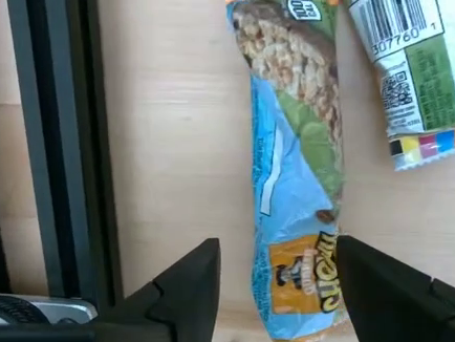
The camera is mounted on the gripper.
the blue granola bar at <297, 175> horizontal offset from tool tip (millimeters; positive means right):
6
camera range to the blue granola bar at <297, 175> (millimeters):
105
